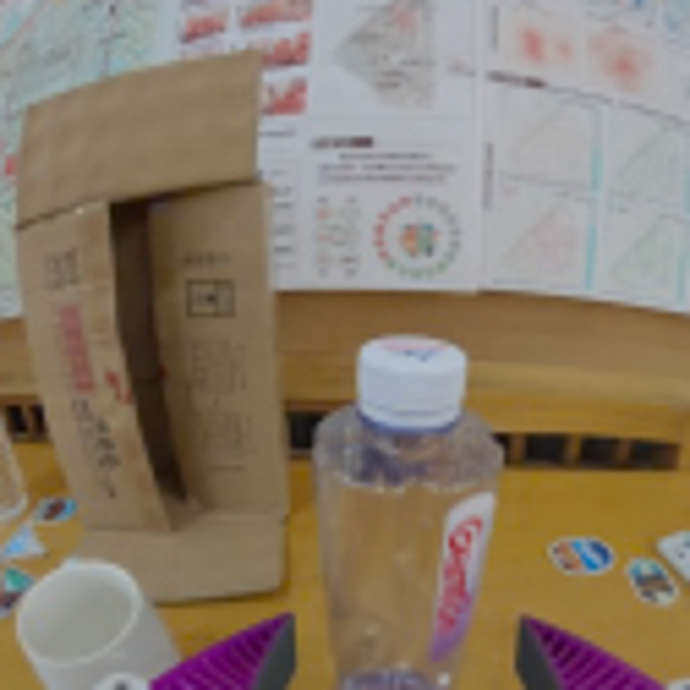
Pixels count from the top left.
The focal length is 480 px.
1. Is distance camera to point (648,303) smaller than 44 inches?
yep
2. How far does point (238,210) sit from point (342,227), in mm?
That's roughly 160 millimeters.
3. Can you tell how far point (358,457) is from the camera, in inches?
Point (358,457) sits about 5.3 inches away.
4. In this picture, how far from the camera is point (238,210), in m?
About 0.351 meters from the camera.
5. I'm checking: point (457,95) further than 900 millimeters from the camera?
nope
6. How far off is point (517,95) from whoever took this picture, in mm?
Point (517,95) sits about 429 millimeters away.
